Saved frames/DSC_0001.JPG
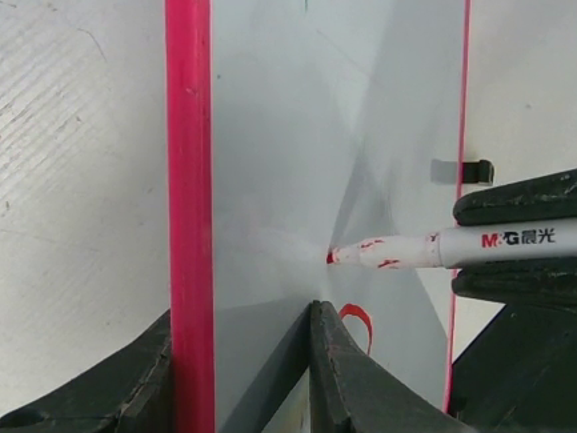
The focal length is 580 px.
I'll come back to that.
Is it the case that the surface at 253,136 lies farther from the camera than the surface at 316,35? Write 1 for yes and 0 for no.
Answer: 0
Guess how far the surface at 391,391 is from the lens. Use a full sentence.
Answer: Along the camera's viewing axis, the surface at 391,391 is 86 millimeters out.
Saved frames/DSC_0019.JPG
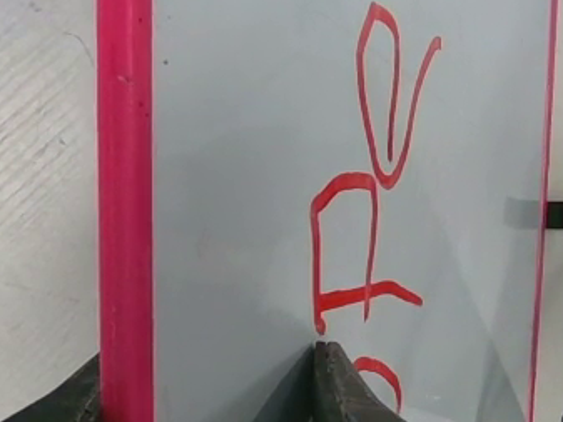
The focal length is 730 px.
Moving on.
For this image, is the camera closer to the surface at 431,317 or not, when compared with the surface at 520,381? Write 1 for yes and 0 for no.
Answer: 1
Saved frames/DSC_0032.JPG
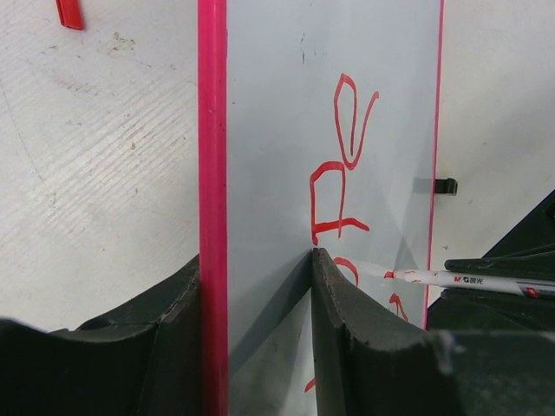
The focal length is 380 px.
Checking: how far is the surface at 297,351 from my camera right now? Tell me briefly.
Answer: The depth of the surface at 297,351 is 138 millimeters.
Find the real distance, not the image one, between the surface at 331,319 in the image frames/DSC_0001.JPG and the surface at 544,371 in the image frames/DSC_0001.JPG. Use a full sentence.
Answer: The vector from the surface at 331,319 in the image frames/DSC_0001.JPG to the surface at 544,371 in the image frames/DSC_0001.JPG has a length of 343 millimeters.
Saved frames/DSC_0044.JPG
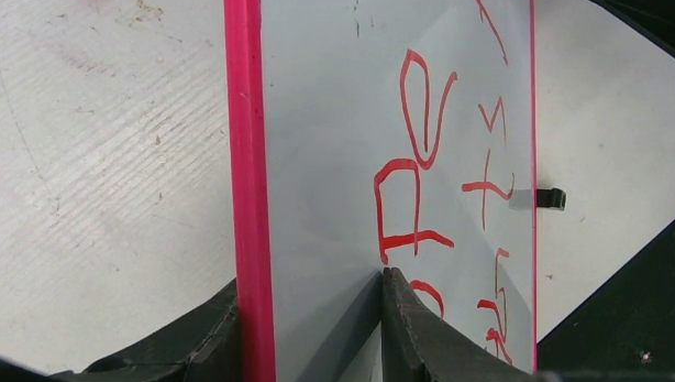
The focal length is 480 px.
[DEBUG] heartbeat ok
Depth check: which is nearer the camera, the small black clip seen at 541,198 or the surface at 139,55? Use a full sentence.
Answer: The small black clip seen at 541,198 and the surface at 139,55 differ in depth, and the closer of them is the surface at 139,55.
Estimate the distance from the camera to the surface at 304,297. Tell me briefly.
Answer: The depth at the surface at 304,297 is 112 millimeters.
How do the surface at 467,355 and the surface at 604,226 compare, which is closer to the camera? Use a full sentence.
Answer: From the camera's viewpoint, the closer of the surface at 467,355 and the surface at 604,226 is the surface at 467,355.
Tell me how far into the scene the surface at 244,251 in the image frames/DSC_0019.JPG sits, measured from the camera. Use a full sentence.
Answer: Seen from the camera, the surface at 244,251 in the image frames/DSC_0019.JPG lies at a depth of 125 millimeters.
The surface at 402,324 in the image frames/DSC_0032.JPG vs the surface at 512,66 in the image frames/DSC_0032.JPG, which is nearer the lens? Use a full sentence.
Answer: From the camera's viewpoint, the closer of the surface at 402,324 in the image frames/DSC_0032.JPG and the surface at 512,66 in the image frames/DSC_0032.JPG is the surface at 402,324 in the image frames/DSC_0032.JPG.
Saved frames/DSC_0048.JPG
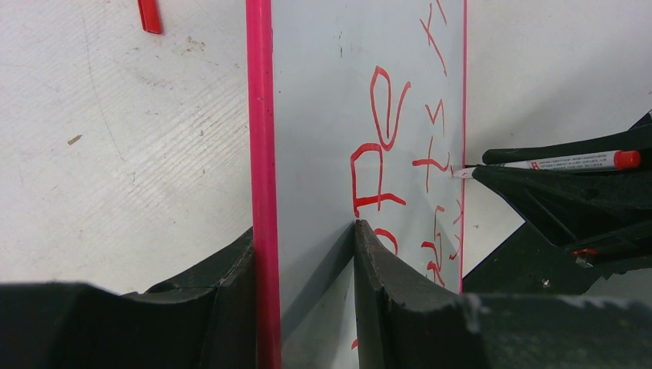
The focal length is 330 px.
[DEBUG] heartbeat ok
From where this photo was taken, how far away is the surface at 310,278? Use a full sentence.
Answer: The surface at 310,278 lies at roughly 118 millimeters from the camera.
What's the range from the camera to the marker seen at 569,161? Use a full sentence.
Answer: The z-distance from the camera to the marker seen at 569,161 is 209 millimeters.
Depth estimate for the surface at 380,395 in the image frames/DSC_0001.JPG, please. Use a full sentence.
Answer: The camera's distance to the surface at 380,395 in the image frames/DSC_0001.JPG comes out to 85 millimeters.
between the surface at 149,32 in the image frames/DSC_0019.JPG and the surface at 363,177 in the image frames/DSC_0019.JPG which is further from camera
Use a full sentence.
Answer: Comparing how far the surface at 149,32 in the image frames/DSC_0019.JPG and the surface at 363,177 in the image frames/DSC_0019.JPG are from the camera, the farther is the surface at 363,177 in the image frames/DSC_0019.JPG.
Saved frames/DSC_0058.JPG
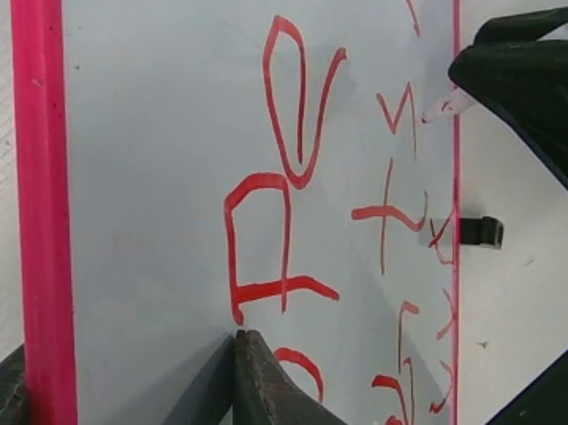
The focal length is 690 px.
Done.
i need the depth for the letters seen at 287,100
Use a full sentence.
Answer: The range from the camera to the letters seen at 287,100 is 172 millimeters.
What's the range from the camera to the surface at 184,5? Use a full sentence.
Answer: The distance from the camera to the surface at 184,5 is 130 millimeters.
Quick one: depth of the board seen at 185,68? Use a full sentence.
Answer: The camera is separated from the board seen at 185,68 by 130 millimeters.
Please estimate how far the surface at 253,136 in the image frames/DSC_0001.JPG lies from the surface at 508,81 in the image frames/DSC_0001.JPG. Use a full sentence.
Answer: The real-world distance between the surface at 253,136 in the image frames/DSC_0001.JPG and the surface at 508,81 in the image frames/DSC_0001.JPG is approximately 306 millimeters.
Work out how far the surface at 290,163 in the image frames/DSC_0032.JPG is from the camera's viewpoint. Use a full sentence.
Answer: As far as I can tell, the surface at 290,163 in the image frames/DSC_0032.JPG is 128 millimeters from the camera.
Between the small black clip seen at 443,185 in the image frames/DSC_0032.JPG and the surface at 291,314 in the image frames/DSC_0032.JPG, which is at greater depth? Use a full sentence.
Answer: Between the small black clip seen at 443,185 in the image frames/DSC_0032.JPG and the surface at 291,314 in the image frames/DSC_0032.JPG, the object deeper in the scene is the small black clip seen at 443,185 in the image frames/DSC_0032.JPG.
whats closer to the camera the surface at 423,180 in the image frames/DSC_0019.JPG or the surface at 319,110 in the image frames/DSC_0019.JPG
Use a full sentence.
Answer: Between the surface at 319,110 in the image frames/DSC_0019.JPG and the surface at 423,180 in the image frames/DSC_0019.JPG, the nearer to the camera turns out to be the surface at 319,110 in the image frames/DSC_0019.JPG.
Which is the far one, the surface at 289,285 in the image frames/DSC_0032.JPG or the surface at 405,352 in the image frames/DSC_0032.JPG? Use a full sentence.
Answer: Of the surface at 289,285 in the image frames/DSC_0032.JPG and the surface at 405,352 in the image frames/DSC_0032.JPG, the one sitting further away is the surface at 289,285 in the image frames/DSC_0032.JPG.
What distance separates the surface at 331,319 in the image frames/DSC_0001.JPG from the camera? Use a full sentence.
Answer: The camera is separated from the surface at 331,319 in the image frames/DSC_0001.JPG by 128 millimeters.
